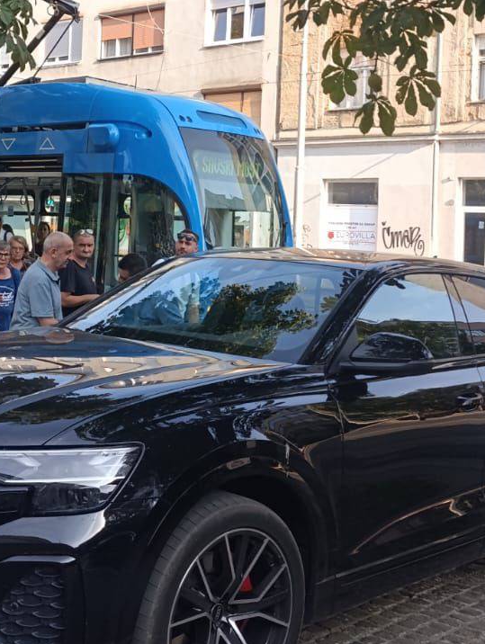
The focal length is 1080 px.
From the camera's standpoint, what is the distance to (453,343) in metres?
5.00

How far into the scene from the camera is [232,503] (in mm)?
3733

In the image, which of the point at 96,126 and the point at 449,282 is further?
the point at 96,126

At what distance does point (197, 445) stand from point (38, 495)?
0.56 meters

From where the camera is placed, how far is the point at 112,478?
135 inches

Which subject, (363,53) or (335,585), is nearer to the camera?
(335,585)

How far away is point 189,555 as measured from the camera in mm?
3574

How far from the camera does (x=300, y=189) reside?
30.1 m

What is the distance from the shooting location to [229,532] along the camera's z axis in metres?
3.71

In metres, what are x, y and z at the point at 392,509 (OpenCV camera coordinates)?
(0.58, 0.73, 4.42)

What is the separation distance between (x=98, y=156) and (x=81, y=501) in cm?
755

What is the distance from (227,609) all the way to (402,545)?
40.1 inches

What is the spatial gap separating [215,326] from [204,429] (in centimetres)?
104

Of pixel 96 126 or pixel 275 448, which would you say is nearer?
pixel 275 448

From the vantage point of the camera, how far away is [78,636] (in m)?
3.37

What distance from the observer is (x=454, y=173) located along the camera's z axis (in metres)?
28.1

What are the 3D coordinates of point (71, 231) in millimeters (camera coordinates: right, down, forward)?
(-1709, -901, 10676)

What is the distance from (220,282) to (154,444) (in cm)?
151

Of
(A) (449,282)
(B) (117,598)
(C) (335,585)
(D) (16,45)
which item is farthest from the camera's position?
(D) (16,45)

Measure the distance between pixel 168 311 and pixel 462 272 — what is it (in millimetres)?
1483

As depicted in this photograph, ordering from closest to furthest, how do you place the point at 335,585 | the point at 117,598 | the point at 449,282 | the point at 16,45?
the point at 117,598 < the point at 335,585 < the point at 449,282 < the point at 16,45

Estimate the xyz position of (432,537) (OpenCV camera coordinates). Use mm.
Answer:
(779, 882, 4691)

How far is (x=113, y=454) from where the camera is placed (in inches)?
136
